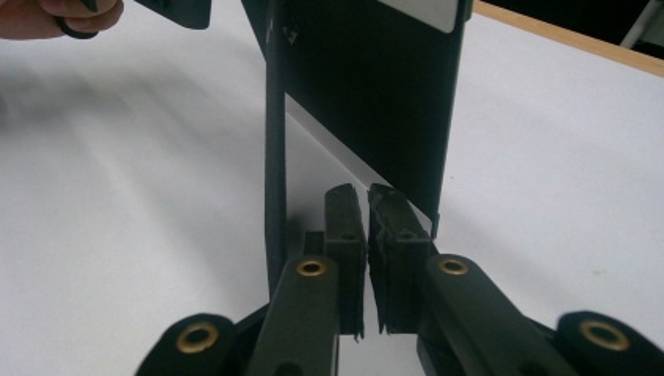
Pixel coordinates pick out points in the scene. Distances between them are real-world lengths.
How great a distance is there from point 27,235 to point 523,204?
292 millimetres

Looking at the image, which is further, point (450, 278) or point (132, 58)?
point (132, 58)

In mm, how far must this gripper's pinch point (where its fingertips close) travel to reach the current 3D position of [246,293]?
90

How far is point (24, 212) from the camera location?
201mm

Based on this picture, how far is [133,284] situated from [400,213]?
0.502 ft

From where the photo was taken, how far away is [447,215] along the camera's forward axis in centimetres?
20.4

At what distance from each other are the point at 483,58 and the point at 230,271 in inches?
11.90

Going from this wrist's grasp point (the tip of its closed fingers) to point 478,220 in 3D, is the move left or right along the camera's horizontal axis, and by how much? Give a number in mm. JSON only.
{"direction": "right", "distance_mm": 79}

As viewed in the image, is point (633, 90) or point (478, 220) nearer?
point (478, 220)

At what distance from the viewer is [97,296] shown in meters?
0.167

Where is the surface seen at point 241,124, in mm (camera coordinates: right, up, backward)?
(-68, 48, -257)

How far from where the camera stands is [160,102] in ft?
0.900

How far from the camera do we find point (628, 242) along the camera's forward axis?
194 mm

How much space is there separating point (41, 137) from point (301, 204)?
0.657ft

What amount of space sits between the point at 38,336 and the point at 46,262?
1.62 inches

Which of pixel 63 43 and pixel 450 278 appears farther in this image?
pixel 63 43

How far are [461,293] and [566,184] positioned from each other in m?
0.211

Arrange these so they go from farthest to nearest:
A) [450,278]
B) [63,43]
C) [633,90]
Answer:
[63,43] → [633,90] → [450,278]

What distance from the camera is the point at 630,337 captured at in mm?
51

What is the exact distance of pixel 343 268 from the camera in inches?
2.87

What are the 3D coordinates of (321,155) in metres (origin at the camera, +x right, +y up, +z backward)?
(-0.007, 0.022, -0.237)

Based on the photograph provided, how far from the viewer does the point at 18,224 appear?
0.195 metres

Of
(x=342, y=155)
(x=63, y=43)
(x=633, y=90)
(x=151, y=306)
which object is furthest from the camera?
(x=63, y=43)

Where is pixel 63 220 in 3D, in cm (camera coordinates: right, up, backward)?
(-15.7, -1.9, -19.7)

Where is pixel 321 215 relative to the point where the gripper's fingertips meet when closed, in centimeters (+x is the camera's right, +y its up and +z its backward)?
(-1.5, -1.0, -9.1)

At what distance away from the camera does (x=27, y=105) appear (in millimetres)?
268

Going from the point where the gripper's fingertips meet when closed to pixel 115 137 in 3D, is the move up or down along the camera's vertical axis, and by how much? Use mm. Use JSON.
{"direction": "up", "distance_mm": 43}
